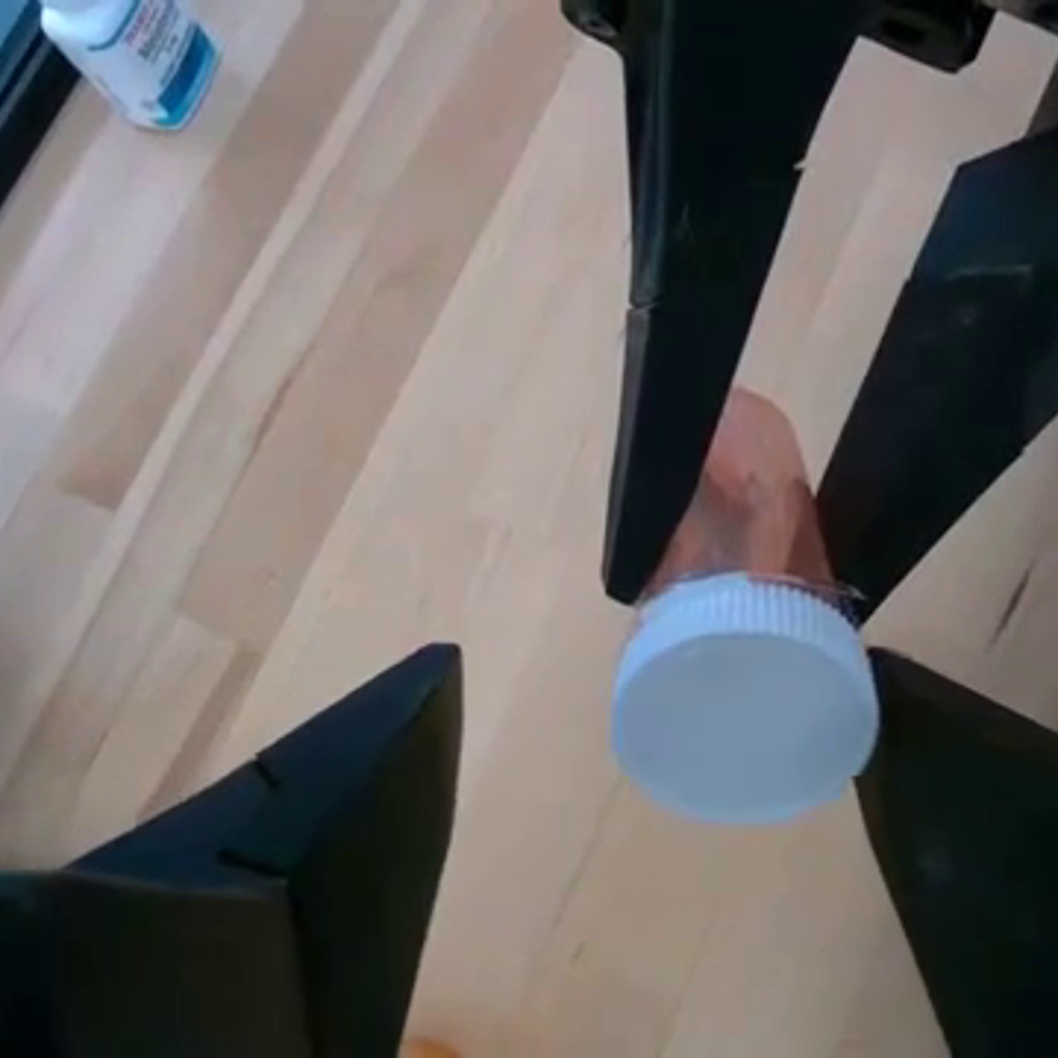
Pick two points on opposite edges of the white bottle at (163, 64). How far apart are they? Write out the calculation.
Real size ≈ 6.2 cm
Edges: (77, 64), (216, 64)
Size in the image = 216 - 77 = 139 px
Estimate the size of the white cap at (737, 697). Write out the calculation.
Real size ≈ 2.5 cm
Edges: (615, 697), (874, 697)
Size in the image = 874 - 615 = 259 px
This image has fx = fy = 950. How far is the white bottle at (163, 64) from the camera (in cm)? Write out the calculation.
Depth = focal length · real size / size in the image = 950 · 6.2 / 139 = 42.4 cm
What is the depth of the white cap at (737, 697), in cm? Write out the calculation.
Depth = focal length · real size / size in the image = 950 · 2.5 / 259 = 9.2 cm
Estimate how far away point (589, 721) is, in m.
0.332
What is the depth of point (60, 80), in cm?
46.3
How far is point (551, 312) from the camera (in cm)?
37.9
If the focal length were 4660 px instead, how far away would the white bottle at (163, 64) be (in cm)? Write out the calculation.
Depth = focal length · real size / size in the image = 4660 · 6.2 / 139 = 207.9 cm
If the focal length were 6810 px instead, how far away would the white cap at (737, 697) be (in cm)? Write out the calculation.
Depth = focal length · real size / size in the image = 6810 · 2.5 / 259 = 65.7 cm
